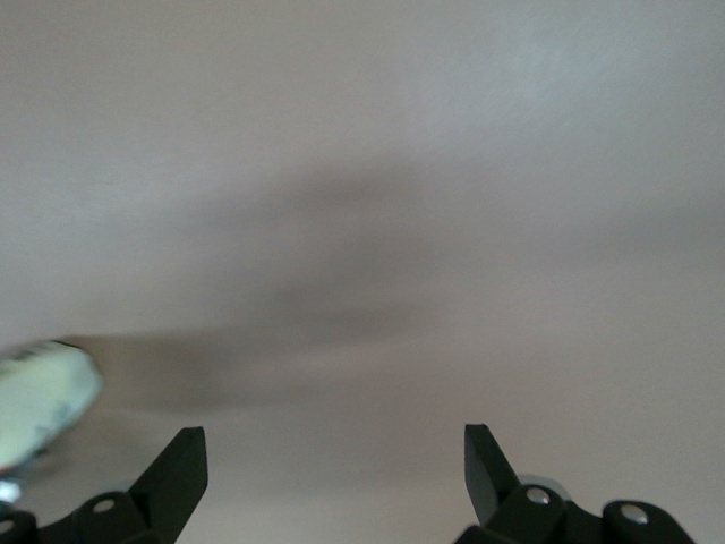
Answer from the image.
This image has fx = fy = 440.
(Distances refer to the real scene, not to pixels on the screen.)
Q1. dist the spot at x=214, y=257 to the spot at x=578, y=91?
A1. 294 millimetres

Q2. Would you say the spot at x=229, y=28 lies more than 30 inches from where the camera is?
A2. no

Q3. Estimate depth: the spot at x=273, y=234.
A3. 346 millimetres

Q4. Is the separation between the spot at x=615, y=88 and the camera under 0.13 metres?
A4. no

